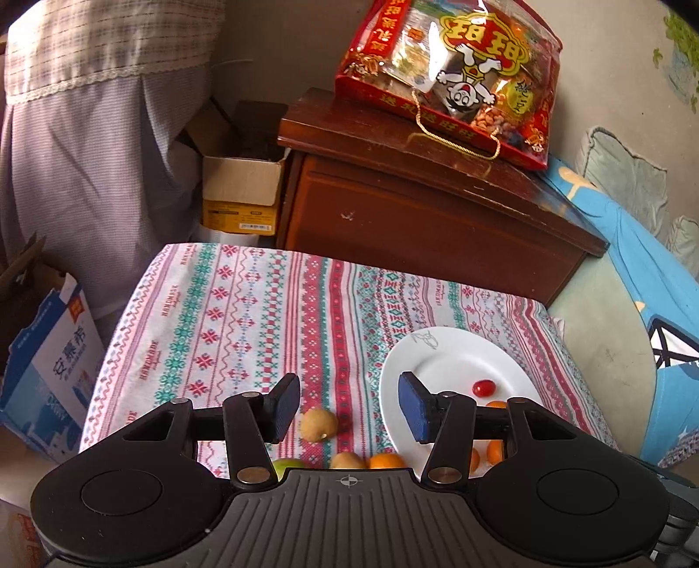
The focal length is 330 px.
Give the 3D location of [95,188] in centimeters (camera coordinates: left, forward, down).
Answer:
(36.1, 33.6, -16.1)

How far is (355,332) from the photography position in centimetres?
34.2

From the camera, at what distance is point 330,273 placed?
0.381 m

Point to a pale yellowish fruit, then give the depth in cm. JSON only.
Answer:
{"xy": [319, 425], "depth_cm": 23.7}

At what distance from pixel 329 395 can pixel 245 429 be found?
0.210 metres

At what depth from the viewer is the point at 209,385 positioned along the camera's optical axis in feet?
0.825

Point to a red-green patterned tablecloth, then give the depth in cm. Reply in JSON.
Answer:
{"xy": [245, 323], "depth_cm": 31.1}

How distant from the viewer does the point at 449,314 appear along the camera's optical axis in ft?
1.340

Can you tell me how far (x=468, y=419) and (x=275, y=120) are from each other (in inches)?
29.68

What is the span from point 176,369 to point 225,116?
24.42 inches

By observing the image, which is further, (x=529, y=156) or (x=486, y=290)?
(x=529, y=156)

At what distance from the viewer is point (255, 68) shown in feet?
1.855

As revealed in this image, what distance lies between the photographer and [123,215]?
38.0 cm

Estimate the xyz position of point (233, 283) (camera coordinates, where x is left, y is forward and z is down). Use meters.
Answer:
(0.128, 0.341, -0.020)

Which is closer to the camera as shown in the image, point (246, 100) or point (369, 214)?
point (369, 214)

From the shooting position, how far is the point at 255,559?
0.123ft

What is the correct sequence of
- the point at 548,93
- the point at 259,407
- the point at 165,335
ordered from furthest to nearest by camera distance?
the point at 548,93 > the point at 165,335 > the point at 259,407

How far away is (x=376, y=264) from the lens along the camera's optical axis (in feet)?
1.394

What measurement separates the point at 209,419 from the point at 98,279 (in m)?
0.506
